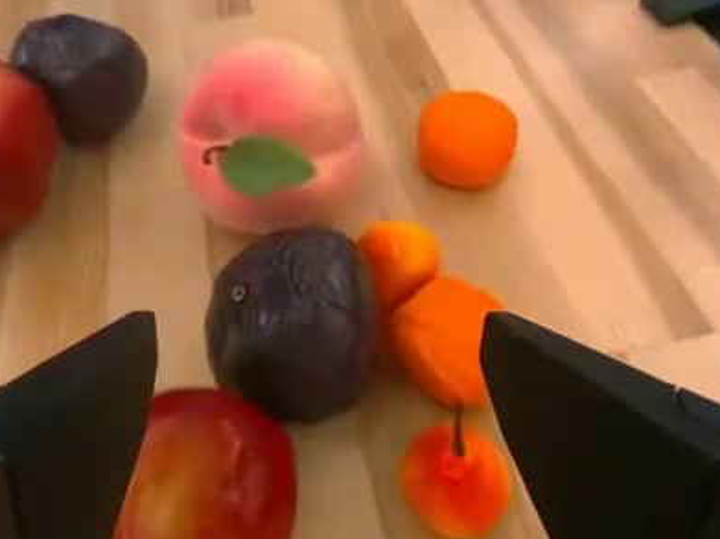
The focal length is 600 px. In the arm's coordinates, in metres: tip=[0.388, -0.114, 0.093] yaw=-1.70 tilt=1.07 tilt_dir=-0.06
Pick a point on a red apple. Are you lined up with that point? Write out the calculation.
Red apple: at (205, 477)
Where the gripper would land, going straight down: (350, 515)
Gap right in the image ~ -0.036 m
Gap up in the image ~ -0.005 m (as if seen from straight overhead; perspective puts the point's pixel above the landing spot)
Image right, in the arm's axes = (cos(yaw), sin(yaw)) = (cos(-1.70), sin(-1.70)) = (-0.129, -0.992)
Image up, in the arm's axes = (-sin(yaw), cos(yaw)) = (0.992, -0.129)
Move = gap right * image right + gap up * image up = -0.036 * (-0.129, -0.992) + (-0.005) * (0.992, -0.129) = (0.000, 0.036) m
Goal = tip + move = (0.388, -0.114) + (0.000, 0.036) = (0.388, -0.078) m
Length of the move = sqrt(0.000**2 + 0.036**2) = 0.036 m
Lined up (within 0.02 m)? 0.036 >= 0.02, so no
